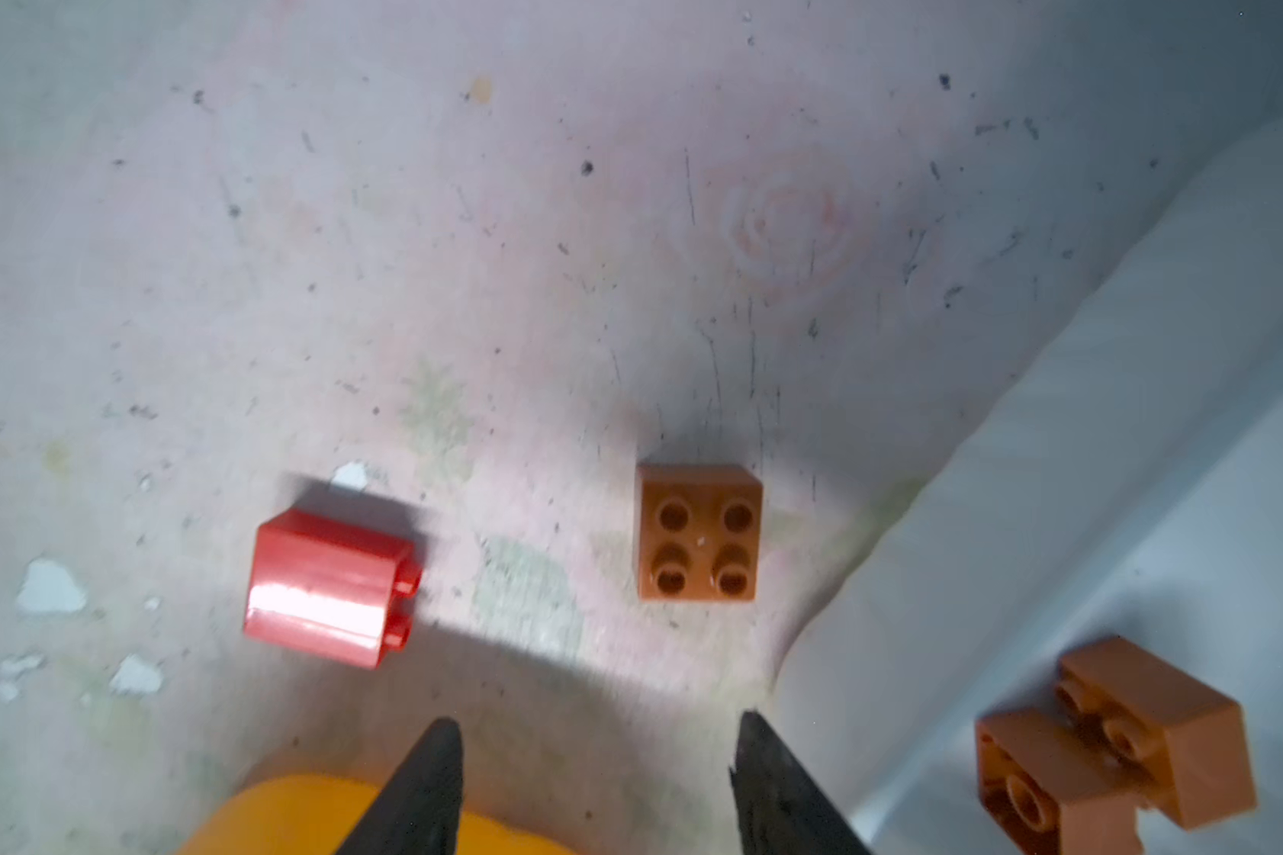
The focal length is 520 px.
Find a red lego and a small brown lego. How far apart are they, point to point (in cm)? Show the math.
Red lego: at (330, 571), depth ≈ 14.1 cm
Small brown lego: at (1062, 803), depth ≈ 13.4 cm
Offset across the image ≈ 20.2 cm
Depth offset = 14.1 - 13.4 = 0.7 cm
Distance = √(offset across the image² + depth offset²) = √(20.2² + 0.7²) = 20.2 cm
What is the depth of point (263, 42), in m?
0.13
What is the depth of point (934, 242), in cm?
14.1
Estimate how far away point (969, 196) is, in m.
0.14
